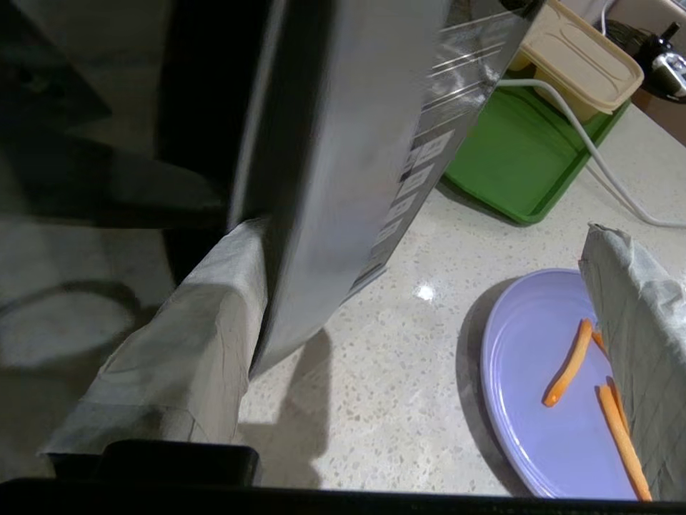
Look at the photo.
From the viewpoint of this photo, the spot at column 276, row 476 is 0.245 m away.
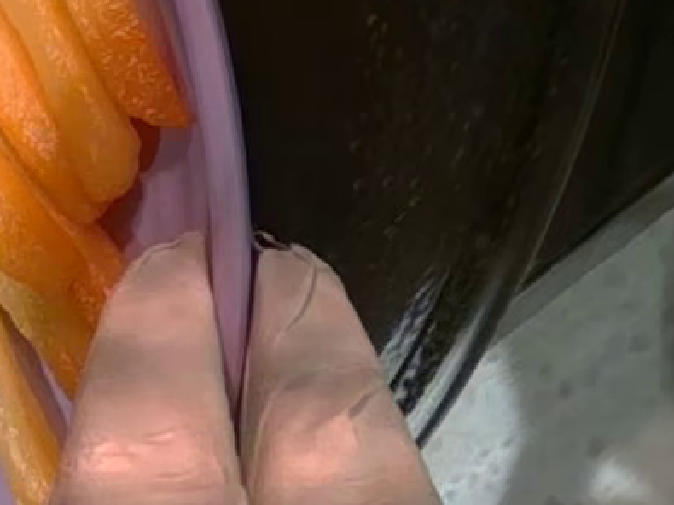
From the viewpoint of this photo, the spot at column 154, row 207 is 0.139 m away.
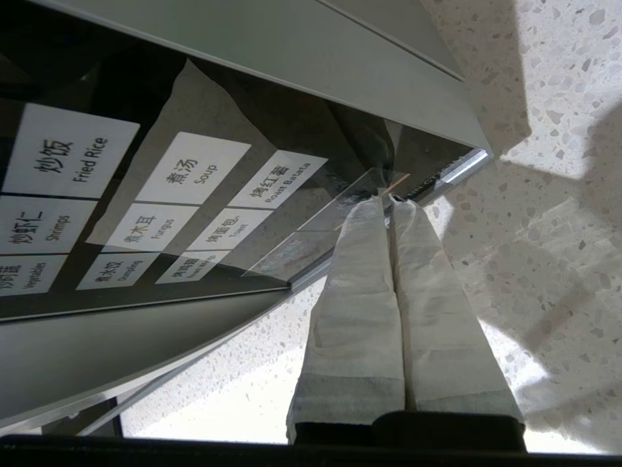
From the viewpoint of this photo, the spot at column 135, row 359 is 0.129 m away.
